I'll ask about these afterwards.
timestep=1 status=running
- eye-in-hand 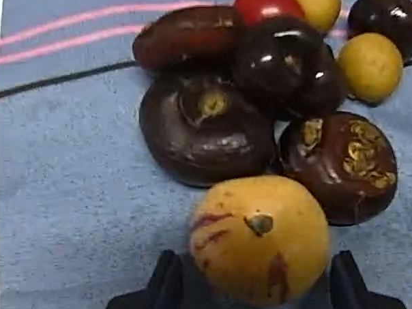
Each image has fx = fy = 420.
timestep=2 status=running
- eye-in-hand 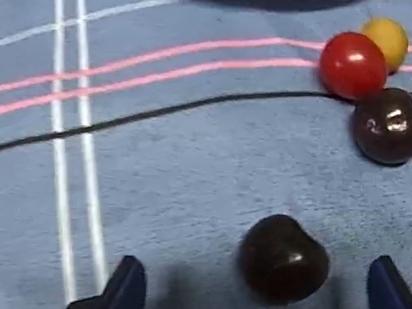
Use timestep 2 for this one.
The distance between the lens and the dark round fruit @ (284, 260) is 13.4cm.
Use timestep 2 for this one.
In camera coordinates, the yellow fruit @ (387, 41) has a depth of 19.1cm.
